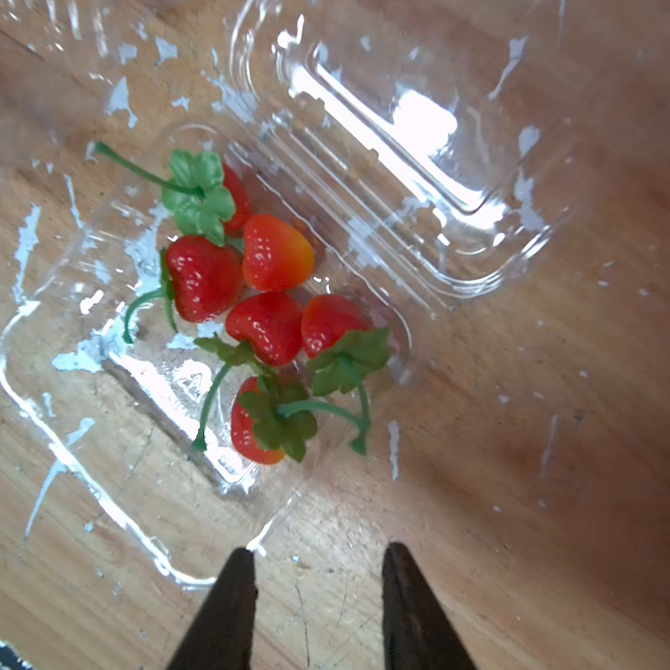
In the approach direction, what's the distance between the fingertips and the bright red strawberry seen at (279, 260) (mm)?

About 69 mm.

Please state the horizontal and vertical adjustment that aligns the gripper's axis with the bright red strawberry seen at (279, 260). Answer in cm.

It's 1.5 cm to the left and 4.2 cm up in the gripper's frame.

